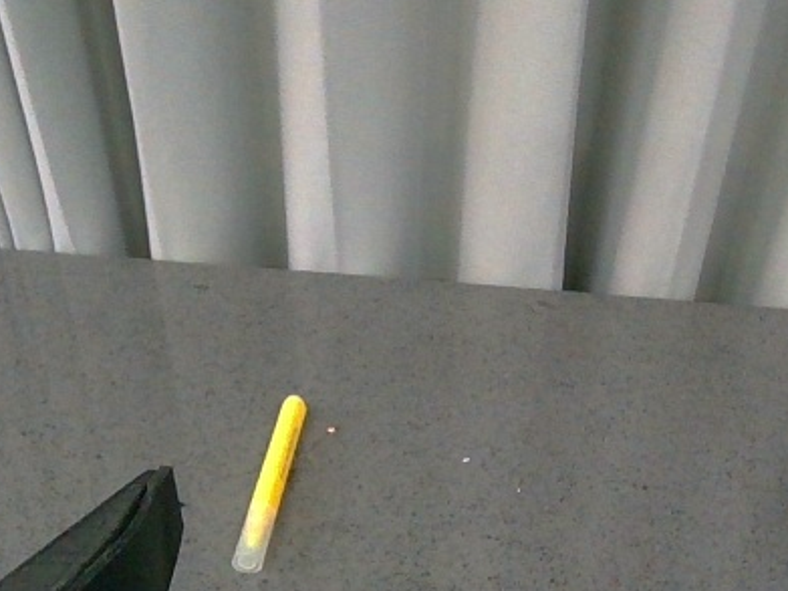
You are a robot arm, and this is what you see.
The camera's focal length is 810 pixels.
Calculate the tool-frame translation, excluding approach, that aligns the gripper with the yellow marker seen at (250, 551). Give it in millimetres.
left by 97mm, then down by 233mm
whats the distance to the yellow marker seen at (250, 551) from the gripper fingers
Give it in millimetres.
~337mm
